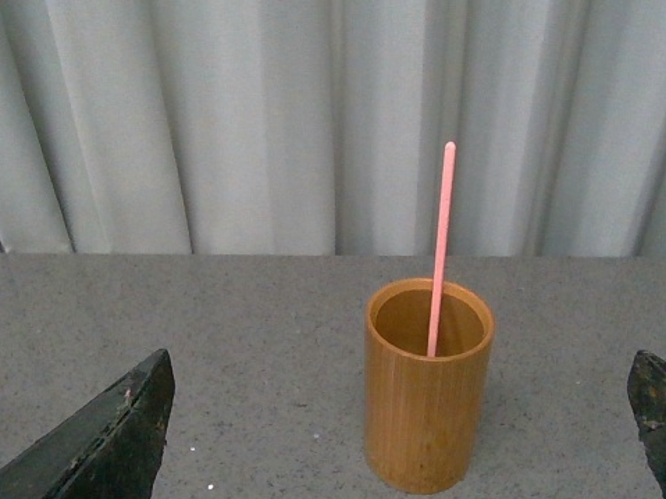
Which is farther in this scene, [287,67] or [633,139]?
[633,139]

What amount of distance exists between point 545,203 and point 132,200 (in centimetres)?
49.0

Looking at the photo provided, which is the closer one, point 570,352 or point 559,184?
point 570,352

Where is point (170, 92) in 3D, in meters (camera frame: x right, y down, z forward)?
(-0.173, -0.168, 0.590)

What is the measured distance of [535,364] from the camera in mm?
496

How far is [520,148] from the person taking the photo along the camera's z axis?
1.943ft

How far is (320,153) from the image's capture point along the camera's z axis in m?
0.604

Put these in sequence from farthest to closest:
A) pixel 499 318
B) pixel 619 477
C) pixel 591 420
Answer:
pixel 499 318 > pixel 591 420 > pixel 619 477

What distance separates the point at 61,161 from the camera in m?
0.624

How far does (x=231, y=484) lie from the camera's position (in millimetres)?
401

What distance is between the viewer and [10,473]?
0.070m

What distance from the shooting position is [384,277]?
61.7 cm

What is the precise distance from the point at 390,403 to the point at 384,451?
0.159 feet

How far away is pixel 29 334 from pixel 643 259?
67.1cm

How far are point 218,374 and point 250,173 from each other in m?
0.226

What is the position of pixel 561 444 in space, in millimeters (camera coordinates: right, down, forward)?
(176, 150, 423)

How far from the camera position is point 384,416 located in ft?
1.193

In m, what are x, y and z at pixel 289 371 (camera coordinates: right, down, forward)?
(-0.038, 0.109, 0.495)

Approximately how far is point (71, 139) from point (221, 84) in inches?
7.17

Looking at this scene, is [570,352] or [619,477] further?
[570,352]

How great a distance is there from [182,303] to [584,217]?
0.470 meters

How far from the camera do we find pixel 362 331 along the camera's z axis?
1.775 ft

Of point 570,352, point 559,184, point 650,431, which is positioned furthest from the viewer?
point 559,184
